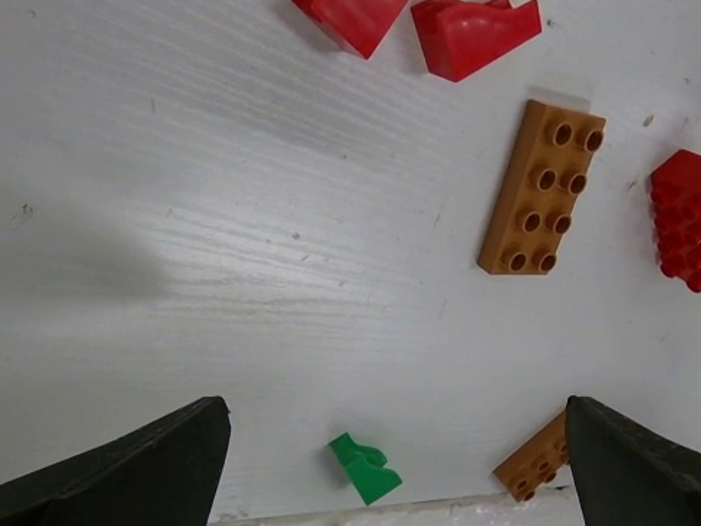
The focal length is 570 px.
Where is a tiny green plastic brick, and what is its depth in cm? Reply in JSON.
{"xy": [363, 462], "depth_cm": 23.8}
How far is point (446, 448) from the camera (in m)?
0.283
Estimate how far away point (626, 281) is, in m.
0.283
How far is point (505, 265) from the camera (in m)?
0.218
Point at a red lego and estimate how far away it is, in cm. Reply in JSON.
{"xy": [463, 37], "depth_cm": 15.6}
